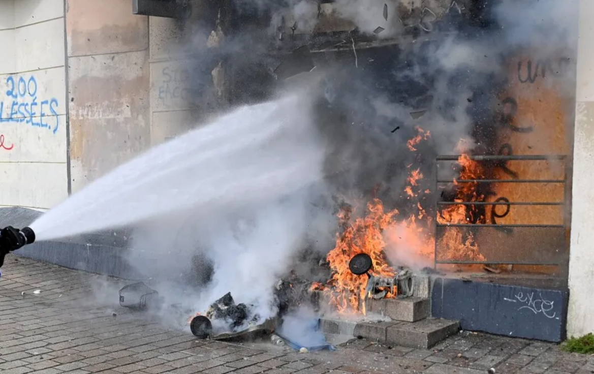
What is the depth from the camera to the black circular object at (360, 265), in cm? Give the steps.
Edge pixels: (348, 264), (372, 264)
Physical span across the view ≈ 26.7 cm
Span in the image = 372 − 348 = 24 px
Focal length ≈ 680 px
Distance = focal length × physical span ÷ span in the image = 680 × 26.7 ÷ 24 = 756.5 cm
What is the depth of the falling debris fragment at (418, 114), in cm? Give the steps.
Edge pixels: (409, 114), (426, 110)
Physical span across the view ≈ 20.4 cm
Span in the image = √((426 − 409)² + (114 − 110)²) = 17 px
Distance = focal length × physical span ÷ span in the image = 680 × 20.4 ÷ 17 = 816.0 cm
